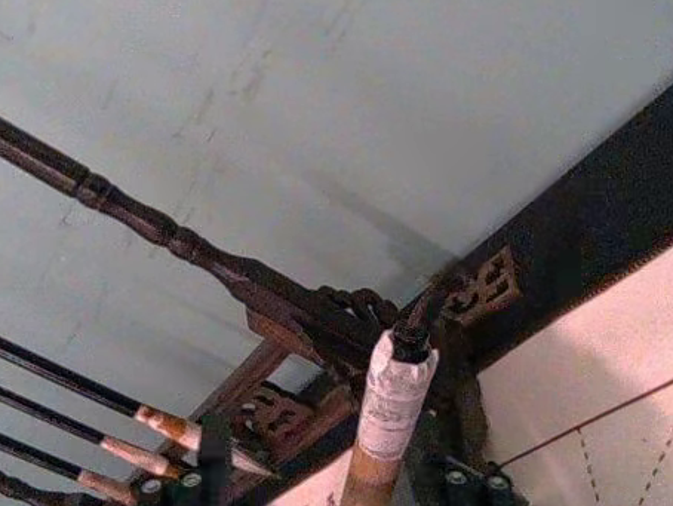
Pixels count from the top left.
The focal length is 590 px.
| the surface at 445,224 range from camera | 365 mm. |
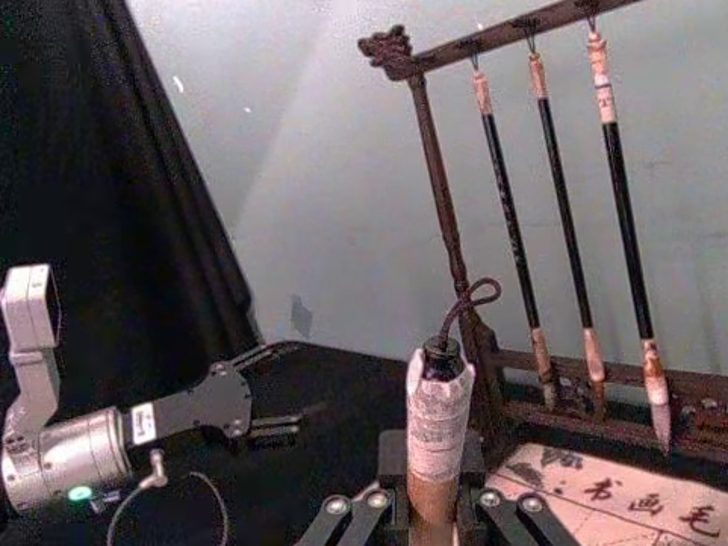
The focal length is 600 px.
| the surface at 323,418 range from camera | 710 mm. |
